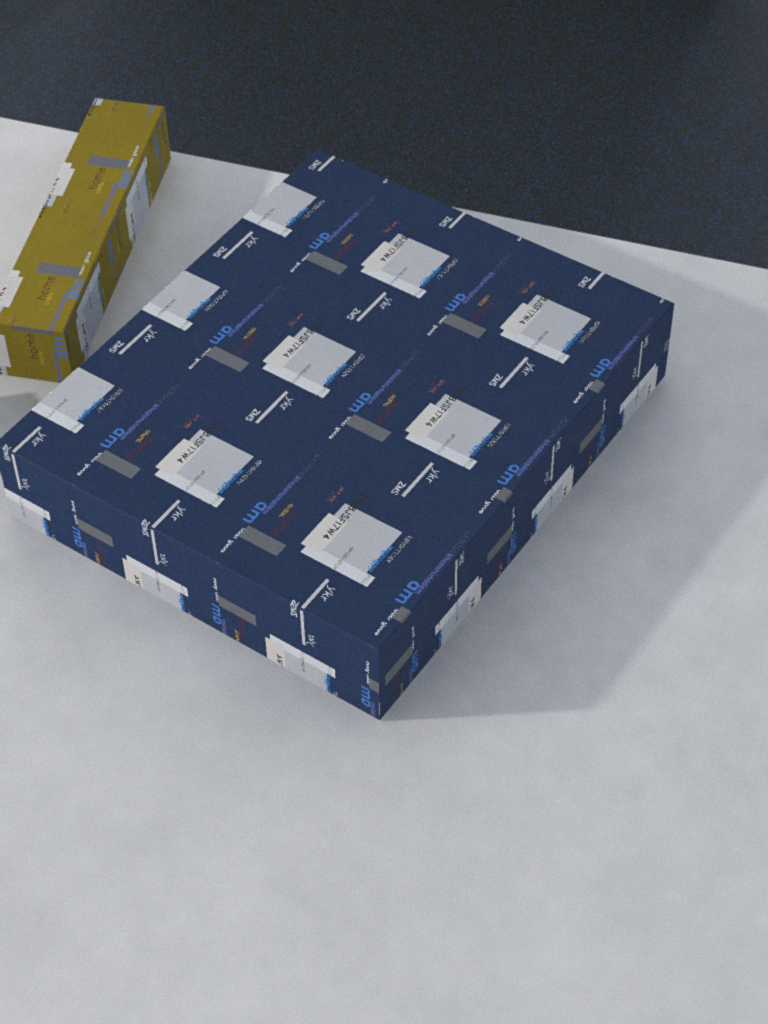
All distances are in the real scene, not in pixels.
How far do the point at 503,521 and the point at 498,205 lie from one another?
1.521m

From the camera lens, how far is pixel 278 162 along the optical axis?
2472 millimetres

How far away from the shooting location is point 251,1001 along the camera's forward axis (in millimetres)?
825

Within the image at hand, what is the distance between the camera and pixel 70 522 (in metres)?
0.967

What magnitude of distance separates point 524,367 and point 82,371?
220 millimetres

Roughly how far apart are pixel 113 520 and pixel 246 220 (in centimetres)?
21.0

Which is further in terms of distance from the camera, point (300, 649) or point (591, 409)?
point (591, 409)

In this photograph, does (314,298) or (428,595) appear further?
(314,298)

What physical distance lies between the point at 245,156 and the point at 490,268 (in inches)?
58.86

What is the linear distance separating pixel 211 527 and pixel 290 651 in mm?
68

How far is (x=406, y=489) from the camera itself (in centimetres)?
93.7

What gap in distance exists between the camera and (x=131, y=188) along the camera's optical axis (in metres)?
1.112

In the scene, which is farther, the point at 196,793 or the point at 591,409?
the point at 591,409

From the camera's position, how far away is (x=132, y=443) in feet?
3.146

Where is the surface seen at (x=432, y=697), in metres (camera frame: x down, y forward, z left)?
(0.086, 0.924, -0.023)

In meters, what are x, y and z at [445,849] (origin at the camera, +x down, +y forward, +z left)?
(0.148, 0.871, -0.027)

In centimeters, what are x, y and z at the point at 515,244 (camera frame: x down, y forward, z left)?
(-14.1, 104.9, -6.9)

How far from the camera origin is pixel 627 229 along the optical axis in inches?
93.75

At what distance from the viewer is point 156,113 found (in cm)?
114.9

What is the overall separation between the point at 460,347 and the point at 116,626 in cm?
22.1

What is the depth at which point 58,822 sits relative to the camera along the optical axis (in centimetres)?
88.3
